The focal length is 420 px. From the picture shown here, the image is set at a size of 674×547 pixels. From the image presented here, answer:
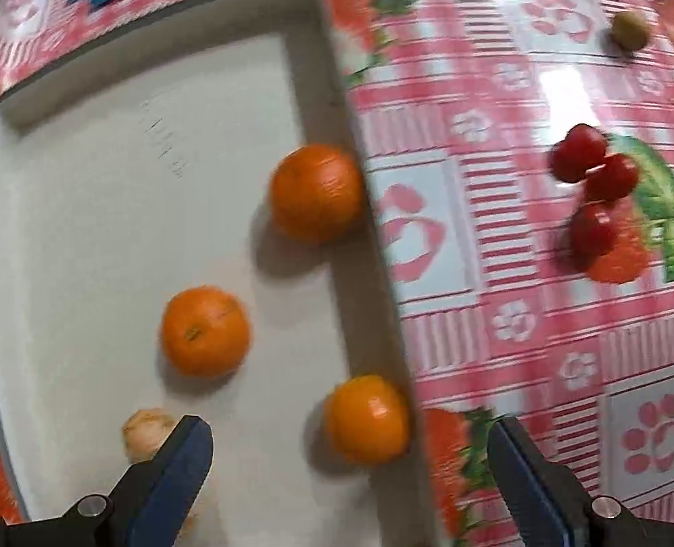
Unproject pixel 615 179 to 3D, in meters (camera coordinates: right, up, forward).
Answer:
(0.130, 0.048, 0.162)

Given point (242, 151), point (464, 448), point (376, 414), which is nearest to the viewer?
point (376, 414)

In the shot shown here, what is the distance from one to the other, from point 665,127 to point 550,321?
144mm

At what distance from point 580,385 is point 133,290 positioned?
0.218 metres

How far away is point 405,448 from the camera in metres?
0.143

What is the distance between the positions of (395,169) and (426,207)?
23 millimetres

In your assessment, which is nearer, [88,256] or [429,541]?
[429,541]

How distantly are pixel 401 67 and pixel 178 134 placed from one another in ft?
0.382

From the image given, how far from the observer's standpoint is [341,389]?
15.3 cm

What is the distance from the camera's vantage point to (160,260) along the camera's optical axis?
186mm

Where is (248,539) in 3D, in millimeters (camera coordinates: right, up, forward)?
(-44, -127, 168)

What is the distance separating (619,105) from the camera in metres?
0.179

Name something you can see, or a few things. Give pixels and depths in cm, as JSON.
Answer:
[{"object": "white tray", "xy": [88, 200], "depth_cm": 19.4}]

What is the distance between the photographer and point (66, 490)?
17.7 centimetres

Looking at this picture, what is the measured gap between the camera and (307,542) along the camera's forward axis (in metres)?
0.166

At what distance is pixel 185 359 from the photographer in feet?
0.491

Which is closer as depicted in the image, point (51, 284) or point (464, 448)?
point (464, 448)

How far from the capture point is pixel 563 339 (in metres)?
0.169
